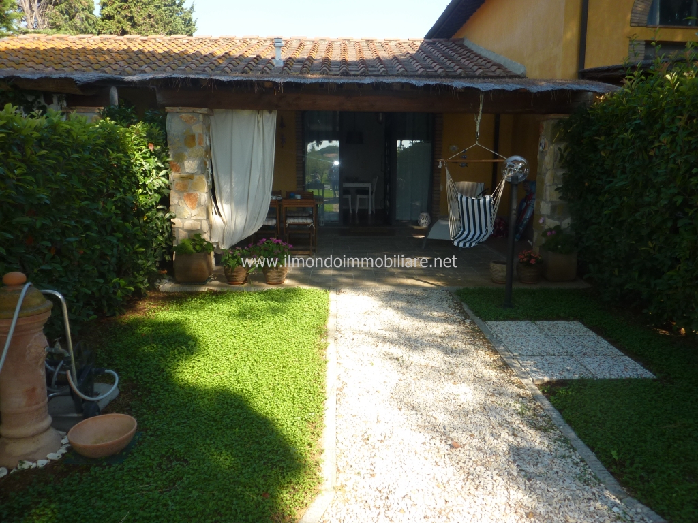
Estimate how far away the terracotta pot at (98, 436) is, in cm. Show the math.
Opposite edges: (69, 442), (136, 428)
True size ≈ 34.2 cm
Apparent size = √((136 − 69)² + (442 − 428)²) = 68 px
Focal length ≈ 500 px
Distance = focal length × true size ÷ apparent size = 500 × 34.2 ÷ 68 = 251.5 cm
